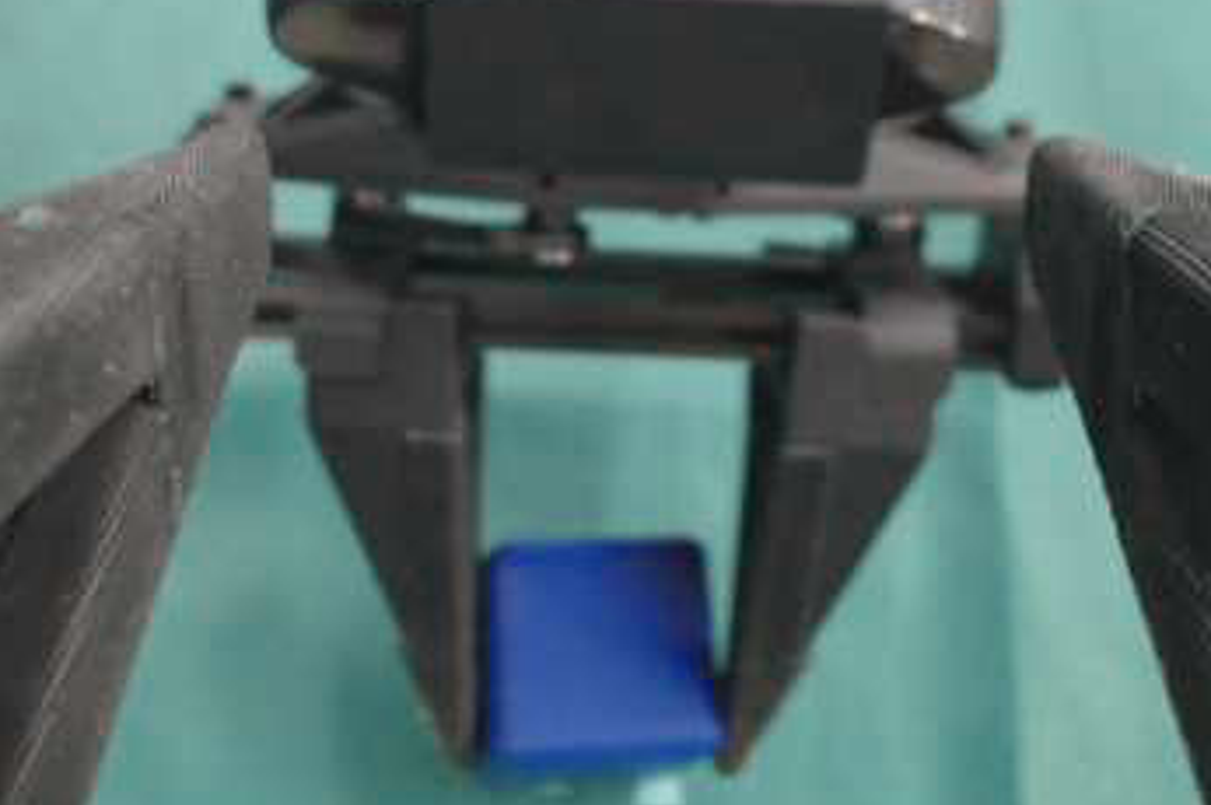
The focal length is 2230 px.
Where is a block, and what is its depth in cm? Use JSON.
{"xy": [596, 656], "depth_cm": 39.6}
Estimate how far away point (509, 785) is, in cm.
42.3
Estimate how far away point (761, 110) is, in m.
0.281
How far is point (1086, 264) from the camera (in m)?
0.151
